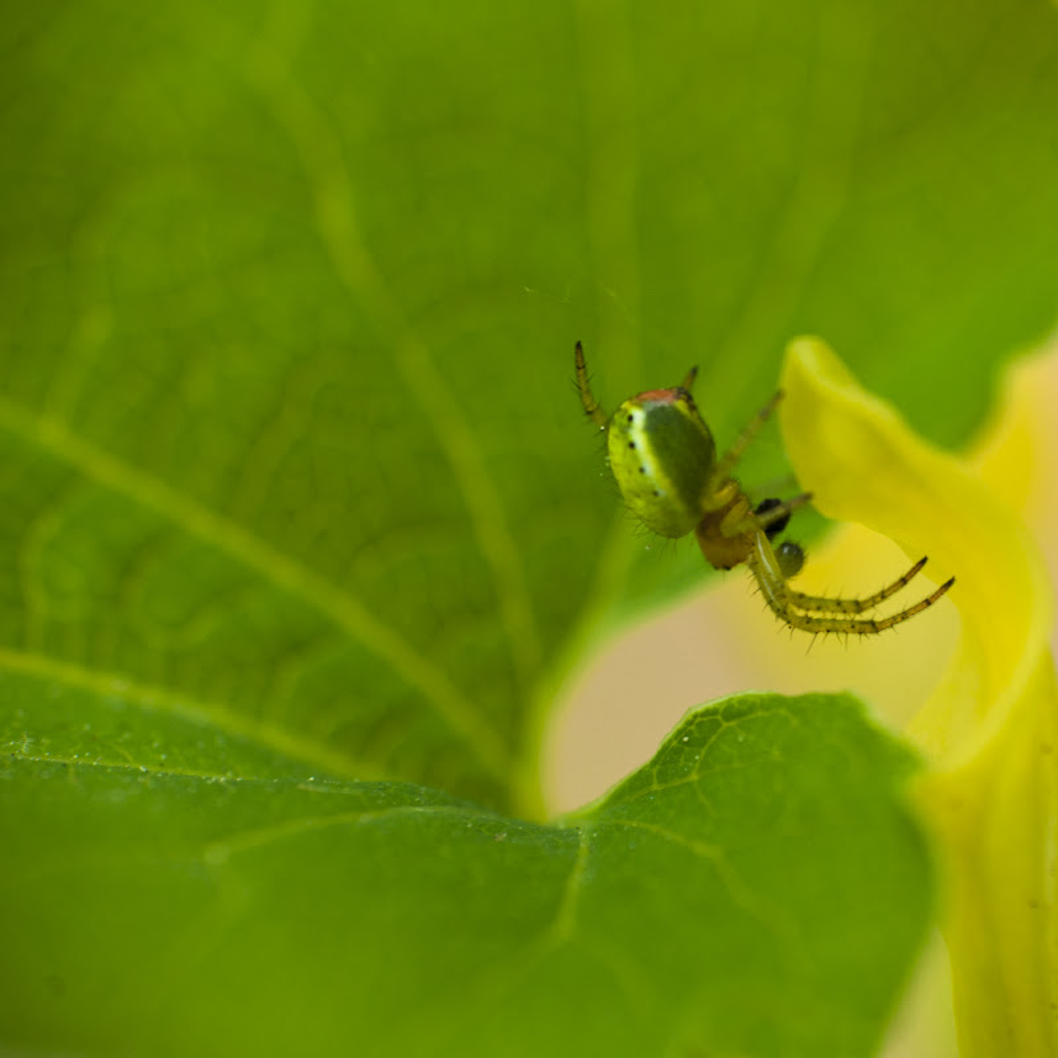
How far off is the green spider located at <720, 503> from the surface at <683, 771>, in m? 0.015 m or so.
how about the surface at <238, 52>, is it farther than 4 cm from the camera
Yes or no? Yes.
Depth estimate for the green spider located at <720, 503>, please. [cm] It's about 6.0 cm away.
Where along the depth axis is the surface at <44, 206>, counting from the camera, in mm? It's roughly 57 mm from the lens.
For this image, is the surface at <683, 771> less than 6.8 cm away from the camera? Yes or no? Yes.
